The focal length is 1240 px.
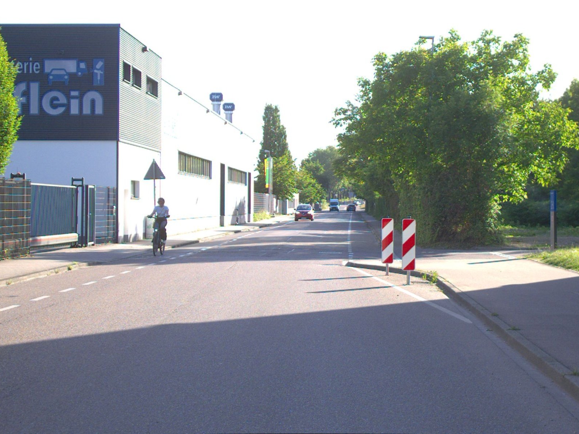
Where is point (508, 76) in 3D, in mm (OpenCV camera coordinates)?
(8313, -5282, 46951)

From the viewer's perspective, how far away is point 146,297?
20514 millimetres

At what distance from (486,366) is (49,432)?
17.1ft

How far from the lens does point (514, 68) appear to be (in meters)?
48.2

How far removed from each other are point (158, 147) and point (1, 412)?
146ft

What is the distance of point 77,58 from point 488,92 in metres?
15.5

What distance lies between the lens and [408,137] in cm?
4848

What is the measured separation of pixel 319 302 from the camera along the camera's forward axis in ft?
64.6

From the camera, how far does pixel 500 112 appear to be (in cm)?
4557

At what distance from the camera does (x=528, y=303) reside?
19.0 m

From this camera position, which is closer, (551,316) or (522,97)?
(551,316)

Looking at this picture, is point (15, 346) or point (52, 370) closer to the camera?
point (52, 370)

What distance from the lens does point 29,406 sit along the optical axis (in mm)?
9475

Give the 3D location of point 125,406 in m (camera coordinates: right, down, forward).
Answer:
(-1.25, 1.43, 9.43)

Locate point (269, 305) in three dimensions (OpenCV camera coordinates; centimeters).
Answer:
(-31, 135, 1909)

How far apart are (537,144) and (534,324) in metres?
33.1

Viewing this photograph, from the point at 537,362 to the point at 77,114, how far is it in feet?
119

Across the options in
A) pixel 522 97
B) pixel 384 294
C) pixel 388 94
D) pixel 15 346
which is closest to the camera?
pixel 15 346

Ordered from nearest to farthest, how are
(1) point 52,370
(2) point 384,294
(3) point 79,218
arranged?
(1) point 52,370, (2) point 384,294, (3) point 79,218

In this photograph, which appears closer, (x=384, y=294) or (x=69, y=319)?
(x=69, y=319)

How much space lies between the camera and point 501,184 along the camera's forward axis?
46350 millimetres

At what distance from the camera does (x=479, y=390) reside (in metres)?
10.6

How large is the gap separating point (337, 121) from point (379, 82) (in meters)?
2.55
